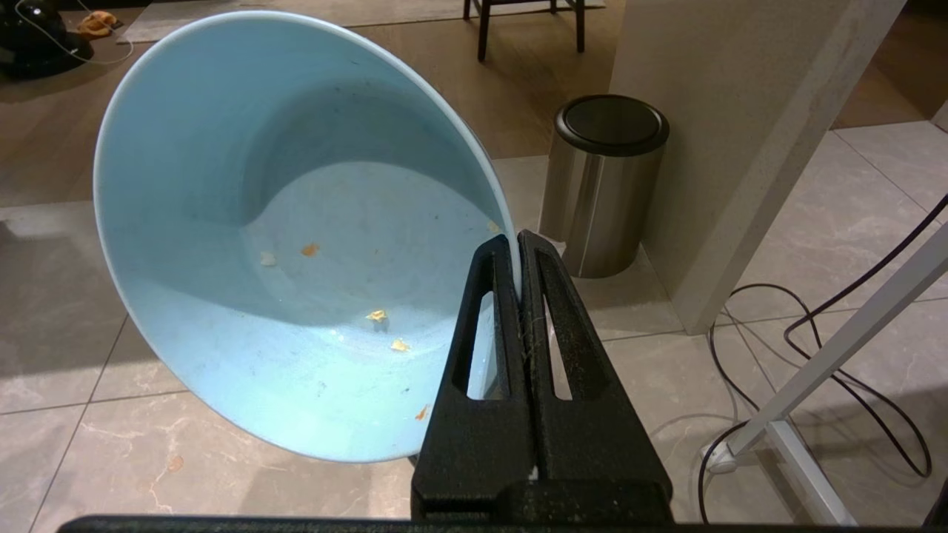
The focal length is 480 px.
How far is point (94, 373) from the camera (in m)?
0.885
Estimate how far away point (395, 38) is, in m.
1.882
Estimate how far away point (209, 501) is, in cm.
73.2
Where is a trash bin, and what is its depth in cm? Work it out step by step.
Position in the image: (610, 138)
Endpoints: (547, 172), (649, 199)
Apparent size = √((649 - 547)² + (199 - 172)²) = 106 px
Real size ≈ 19.5 cm
Distance = focal length · real size / apparent size = 480 · 19.5 / 106 = 88.3 cm
